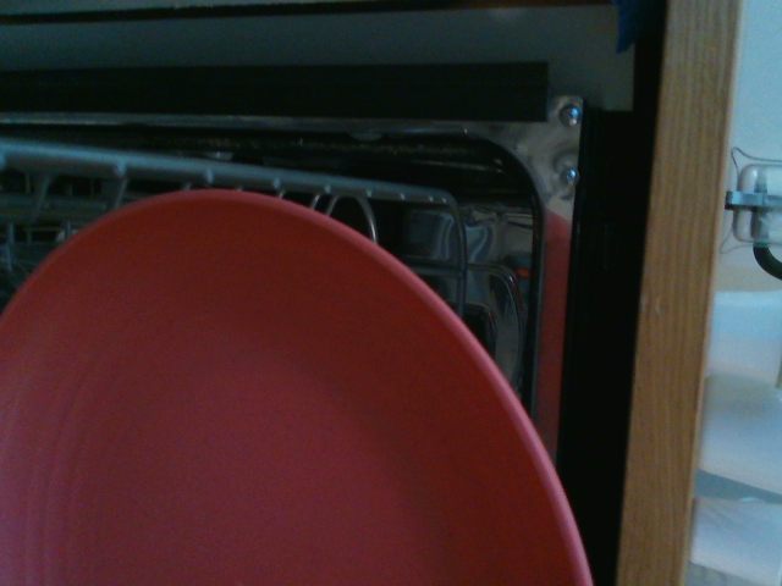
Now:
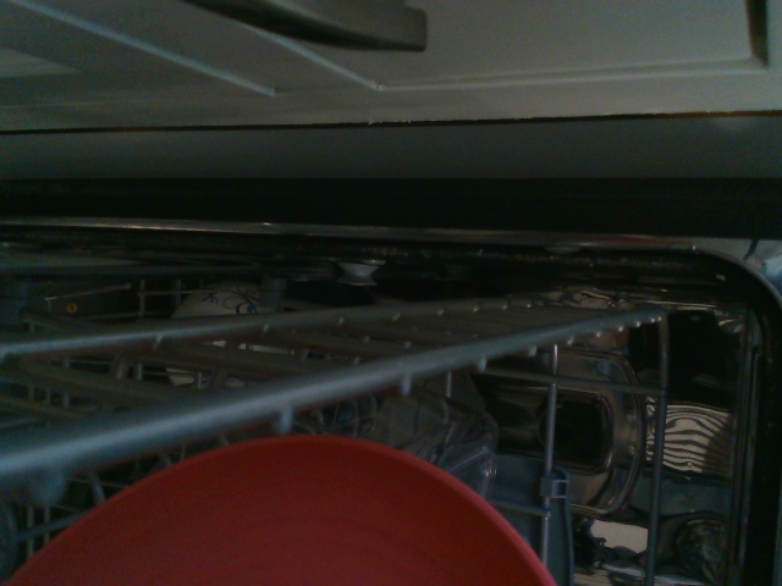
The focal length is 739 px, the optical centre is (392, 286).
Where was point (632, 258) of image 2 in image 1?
[425, 144]
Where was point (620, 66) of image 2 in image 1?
out of view
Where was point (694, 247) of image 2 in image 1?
[466, 130]
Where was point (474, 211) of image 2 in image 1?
[284, 99]
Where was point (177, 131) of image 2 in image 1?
[13, 20]
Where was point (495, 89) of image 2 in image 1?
out of view
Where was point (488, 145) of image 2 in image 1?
[292, 35]
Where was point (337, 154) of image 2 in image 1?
[162, 43]
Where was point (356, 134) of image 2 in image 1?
[175, 23]
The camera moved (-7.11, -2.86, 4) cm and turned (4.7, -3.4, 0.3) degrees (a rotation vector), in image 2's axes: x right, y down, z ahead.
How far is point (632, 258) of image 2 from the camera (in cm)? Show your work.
In image 1: (425, 144)
Lens distortion: small
With the camera's turn undone = (425, 144) rotated by (-4.7, 3.4, -0.3) degrees = (468, 205)
Shift in x = 468 − 632 = -164 px
Pixels from centre = 468 − 392 = 76 px
Depth = (focal length × move right − pixels from centre × move ahead) / shift = (739 × (-7.11) − 76 × 4) / (-164) = (-5254.29 − 304) / (-164) = -5558.29 / (-164) = 33.9 cm
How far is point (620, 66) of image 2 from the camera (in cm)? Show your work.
In image 1: out of view, so can't triangulate
Estimated depth ≈ 22.8 cm
